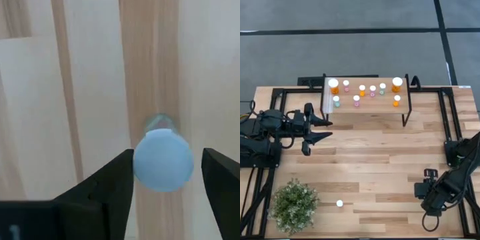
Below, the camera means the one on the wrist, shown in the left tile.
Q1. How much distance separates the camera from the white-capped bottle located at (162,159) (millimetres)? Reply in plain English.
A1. The range from the camera to the white-capped bottle located at (162,159) is 85 millimetres.

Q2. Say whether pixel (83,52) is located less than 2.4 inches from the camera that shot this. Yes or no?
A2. No.

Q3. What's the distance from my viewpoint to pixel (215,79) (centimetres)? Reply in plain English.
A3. Pixel (215,79) lies at roughly 13.3 centimetres from the camera.

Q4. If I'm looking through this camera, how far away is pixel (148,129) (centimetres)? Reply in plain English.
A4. From the lens, pixel (148,129) is about 14.4 centimetres away.

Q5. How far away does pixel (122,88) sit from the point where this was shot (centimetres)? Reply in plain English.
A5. The distance from the camera to pixel (122,88) is 14.7 centimetres.

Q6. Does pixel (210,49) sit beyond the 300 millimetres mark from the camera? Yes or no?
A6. No.

